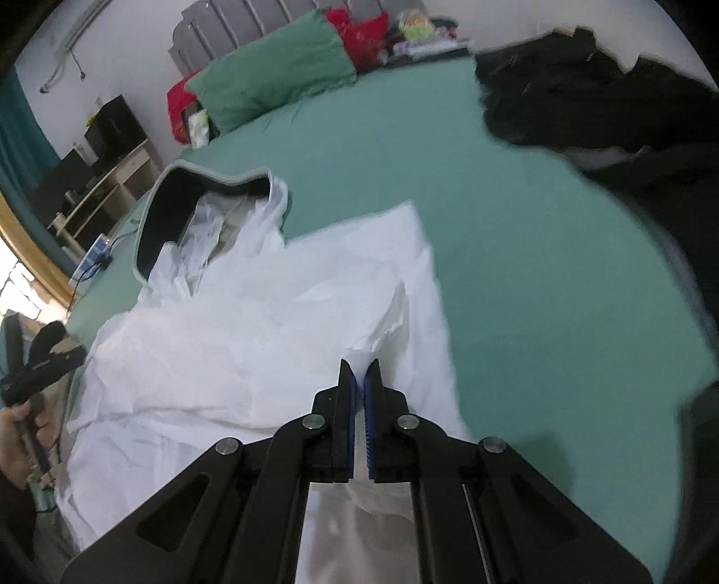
Would you say the white jacket fabric @ (386, 323) is behind the spot at pixel (482, 495), depth-wise, from the camera's view?
Options: No | Yes
Yes
distance camera the spot at pixel (243, 368)
Options: 28.8 cm | 17.9 cm | 46.5 cm
17.9 cm
How far is the white jacket fabric @ (386, 323) to the spot at pixel (152, 339)?
Options: 35.1 cm | 52.1 cm | 23.7 cm
23.7 cm
